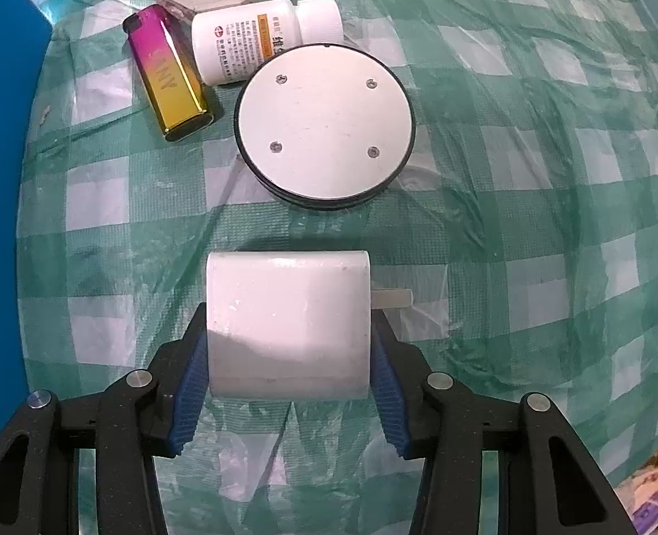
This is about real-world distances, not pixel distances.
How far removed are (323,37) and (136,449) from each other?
13.8cm

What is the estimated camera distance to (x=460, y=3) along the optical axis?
14.0 cm

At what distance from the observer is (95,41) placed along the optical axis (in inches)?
5.00

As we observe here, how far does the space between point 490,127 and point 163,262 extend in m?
0.153

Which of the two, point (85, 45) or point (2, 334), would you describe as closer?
point (2, 334)

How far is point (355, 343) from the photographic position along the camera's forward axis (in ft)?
0.350

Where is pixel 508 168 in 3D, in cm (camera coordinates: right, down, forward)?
(8.2, -4.1, 13.8)

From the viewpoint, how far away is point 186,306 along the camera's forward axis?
127 mm

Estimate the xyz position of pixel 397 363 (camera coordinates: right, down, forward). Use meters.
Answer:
(0.019, 0.026, 0.092)

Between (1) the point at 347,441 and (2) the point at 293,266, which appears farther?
(1) the point at 347,441

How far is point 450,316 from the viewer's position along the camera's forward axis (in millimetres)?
133

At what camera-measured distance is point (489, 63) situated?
14.0 cm

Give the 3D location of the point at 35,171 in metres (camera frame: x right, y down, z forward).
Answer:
(-0.144, -0.043, 0.123)

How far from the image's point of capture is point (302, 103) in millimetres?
104

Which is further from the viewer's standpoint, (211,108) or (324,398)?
(211,108)

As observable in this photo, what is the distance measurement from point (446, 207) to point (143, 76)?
0.142 meters

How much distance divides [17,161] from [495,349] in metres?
0.242

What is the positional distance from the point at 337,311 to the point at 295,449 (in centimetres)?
6.5

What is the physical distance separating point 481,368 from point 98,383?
0.532 ft

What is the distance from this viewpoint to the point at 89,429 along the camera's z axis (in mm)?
61

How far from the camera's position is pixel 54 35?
12.5 centimetres
